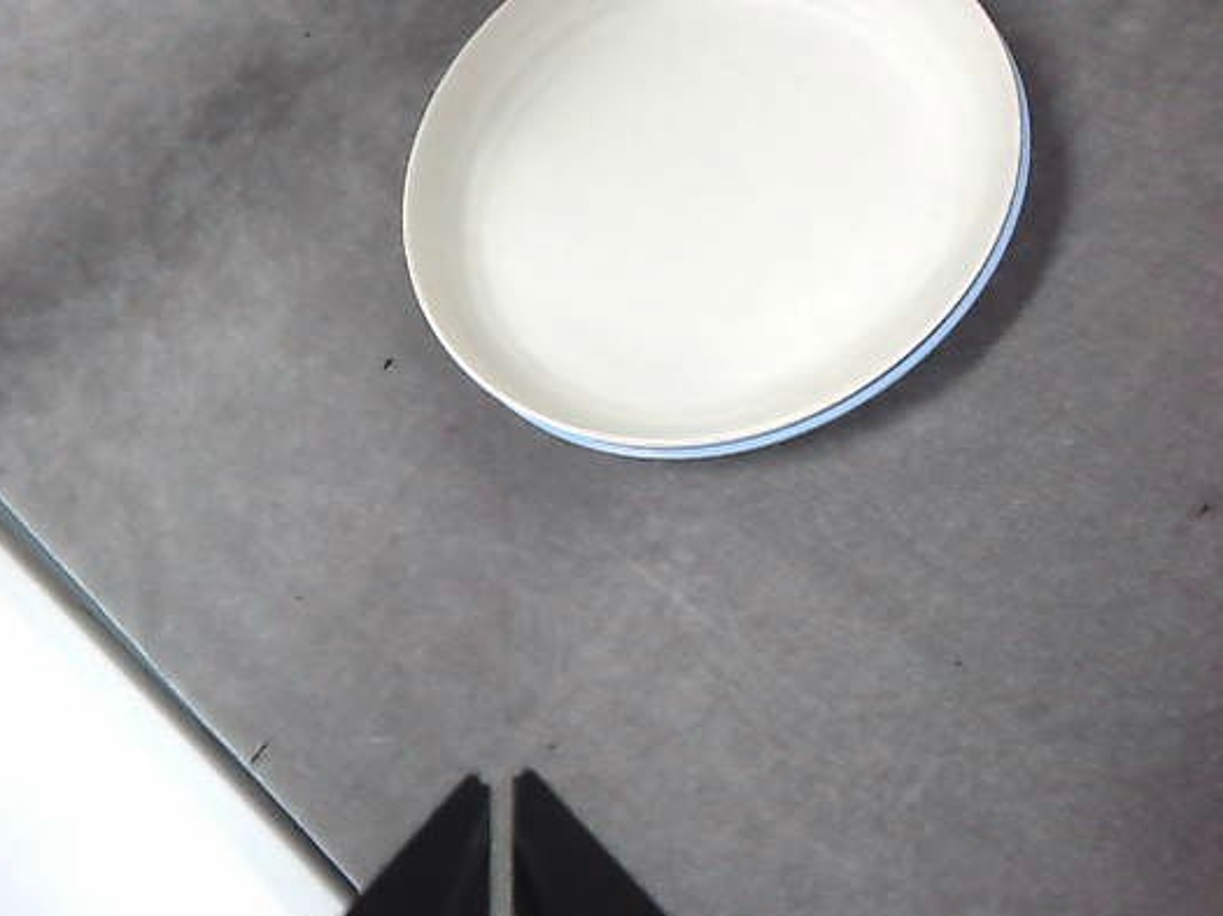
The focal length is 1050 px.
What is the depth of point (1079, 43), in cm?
34.7
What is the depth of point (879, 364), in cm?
31.9
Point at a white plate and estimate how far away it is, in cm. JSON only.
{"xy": [711, 210], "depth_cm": 37.4}
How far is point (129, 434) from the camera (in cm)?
45.3
